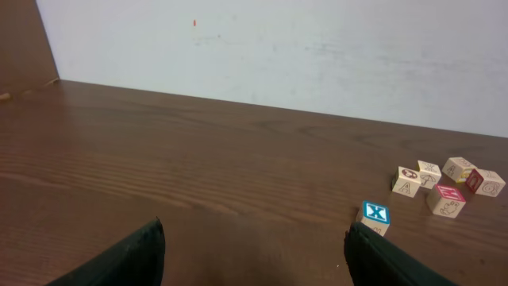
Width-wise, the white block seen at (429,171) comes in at 0.03 metres.
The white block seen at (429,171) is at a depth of 0.39 metres.
